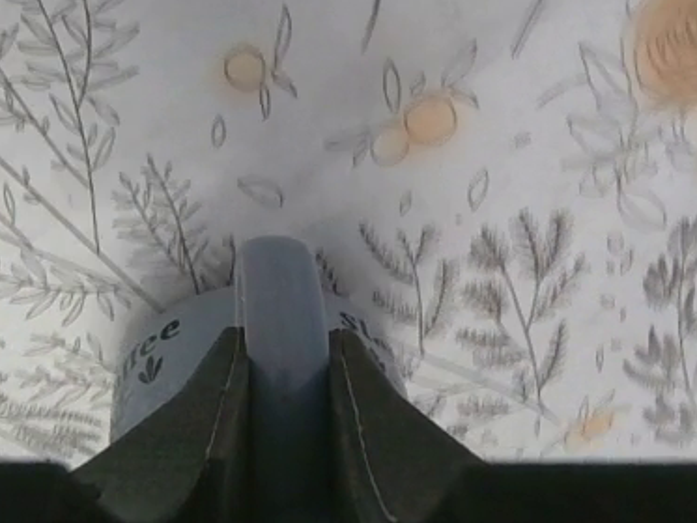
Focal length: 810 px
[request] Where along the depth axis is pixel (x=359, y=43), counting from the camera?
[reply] It's roughly 15.7 centimeters from the lens.
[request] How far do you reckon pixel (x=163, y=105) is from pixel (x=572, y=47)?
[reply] roughly 8.6 centimeters
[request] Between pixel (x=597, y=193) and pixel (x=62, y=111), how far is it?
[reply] Estimated: 12.6 centimeters.
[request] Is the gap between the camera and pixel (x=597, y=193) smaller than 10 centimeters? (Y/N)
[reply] N
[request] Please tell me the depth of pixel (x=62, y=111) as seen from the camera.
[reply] It's about 14.9 centimeters away.
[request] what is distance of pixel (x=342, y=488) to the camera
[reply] Close to 9.2 centimeters.
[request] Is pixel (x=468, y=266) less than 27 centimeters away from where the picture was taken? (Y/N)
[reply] Y
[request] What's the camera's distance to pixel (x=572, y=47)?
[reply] Maybe 17.0 centimeters.
